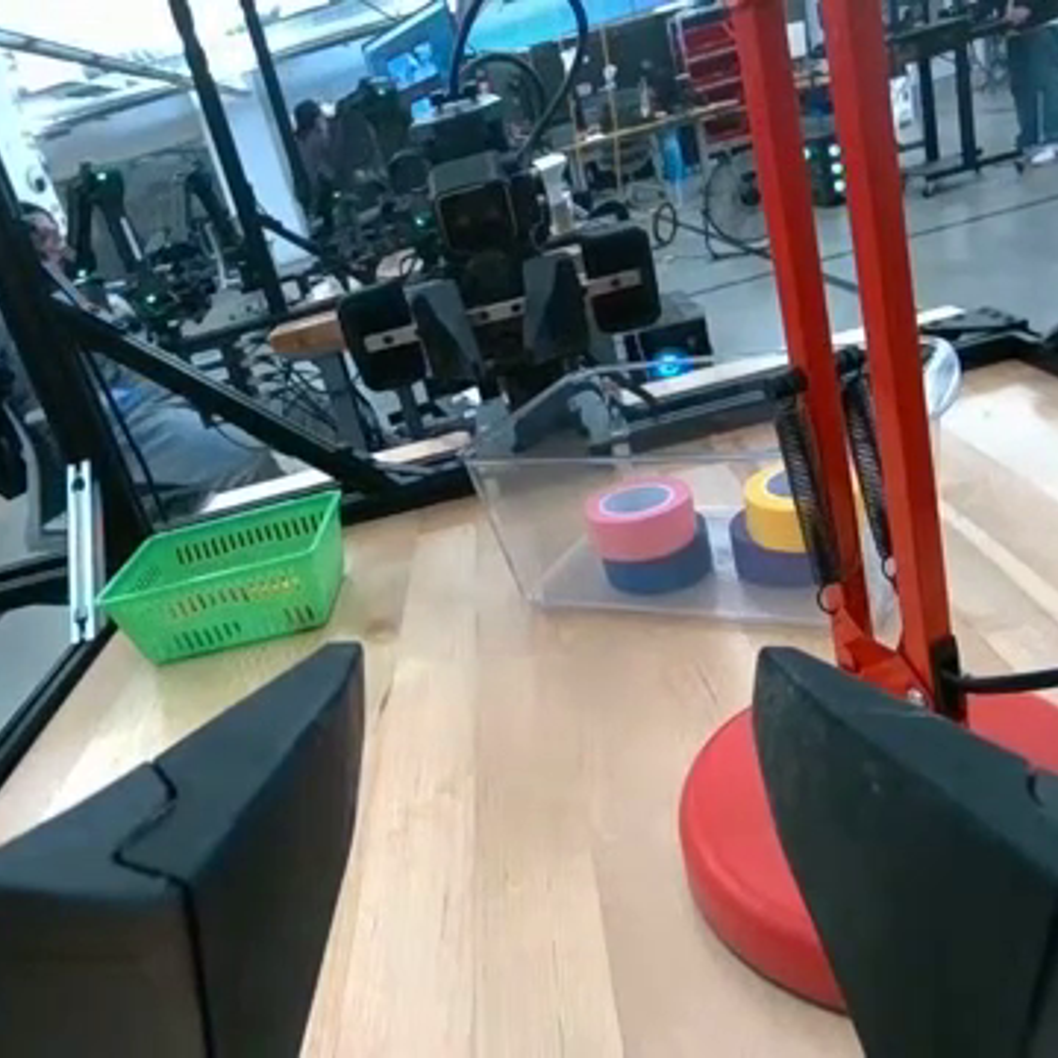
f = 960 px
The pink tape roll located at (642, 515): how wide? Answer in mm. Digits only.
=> 57
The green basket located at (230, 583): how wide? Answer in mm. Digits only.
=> 155
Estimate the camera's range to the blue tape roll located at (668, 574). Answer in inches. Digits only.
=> 19.5
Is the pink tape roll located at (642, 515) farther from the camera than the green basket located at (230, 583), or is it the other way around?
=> green basket
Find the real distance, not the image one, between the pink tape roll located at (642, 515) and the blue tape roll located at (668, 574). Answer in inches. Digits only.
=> 1.4
